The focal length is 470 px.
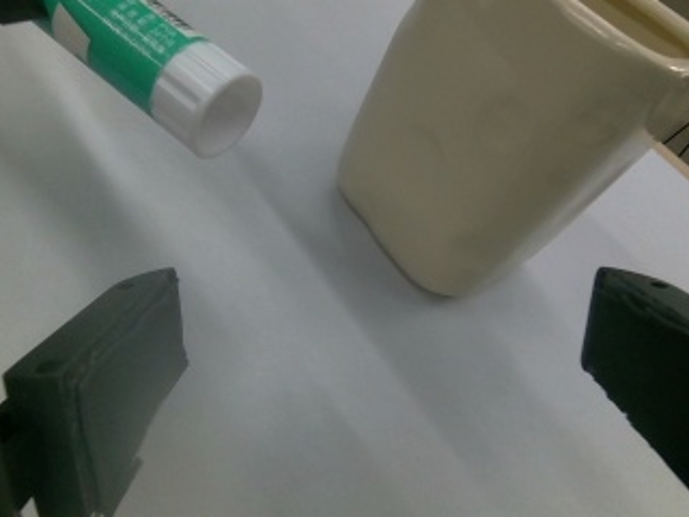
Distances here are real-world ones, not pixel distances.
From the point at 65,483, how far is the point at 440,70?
0.442ft

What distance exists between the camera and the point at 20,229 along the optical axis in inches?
5.69

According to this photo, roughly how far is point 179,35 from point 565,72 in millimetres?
94

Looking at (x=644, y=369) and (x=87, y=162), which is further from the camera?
(x=87, y=162)

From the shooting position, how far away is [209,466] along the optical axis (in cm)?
12.3

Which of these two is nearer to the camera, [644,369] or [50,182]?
[644,369]

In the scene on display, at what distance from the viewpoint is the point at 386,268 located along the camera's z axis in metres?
0.189

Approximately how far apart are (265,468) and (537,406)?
0.104 m

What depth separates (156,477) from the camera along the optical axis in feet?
0.384

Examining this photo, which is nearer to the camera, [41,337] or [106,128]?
[41,337]

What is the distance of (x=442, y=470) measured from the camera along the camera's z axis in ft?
0.474

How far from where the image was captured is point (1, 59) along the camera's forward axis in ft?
0.610

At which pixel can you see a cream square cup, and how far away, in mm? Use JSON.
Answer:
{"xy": [522, 141], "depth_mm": 130}

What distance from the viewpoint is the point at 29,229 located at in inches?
5.73

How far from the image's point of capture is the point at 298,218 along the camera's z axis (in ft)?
0.620

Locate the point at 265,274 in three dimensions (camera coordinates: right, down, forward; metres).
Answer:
(-0.028, 0.006, 0.167)

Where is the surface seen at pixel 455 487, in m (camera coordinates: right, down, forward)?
(0.034, 0.070, 0.142)

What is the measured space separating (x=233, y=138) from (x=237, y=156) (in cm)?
8.3
